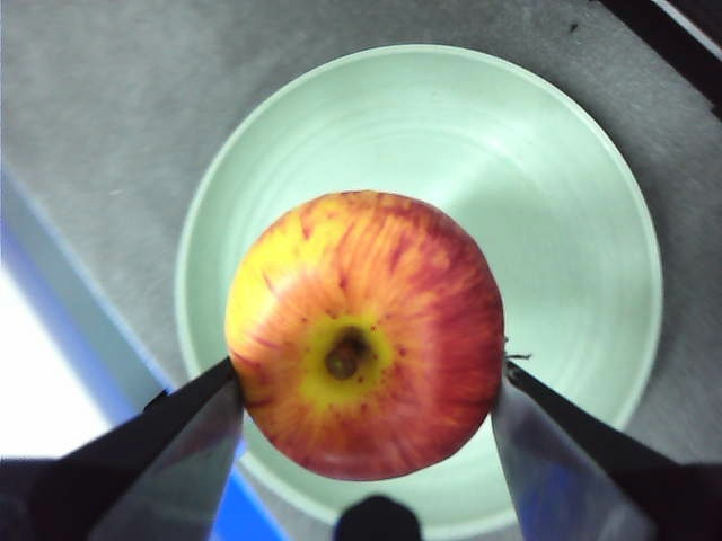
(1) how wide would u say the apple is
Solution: 0.059 m.
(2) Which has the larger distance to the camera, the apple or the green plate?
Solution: The green plate.
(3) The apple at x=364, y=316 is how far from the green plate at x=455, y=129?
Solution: 0.141 m.
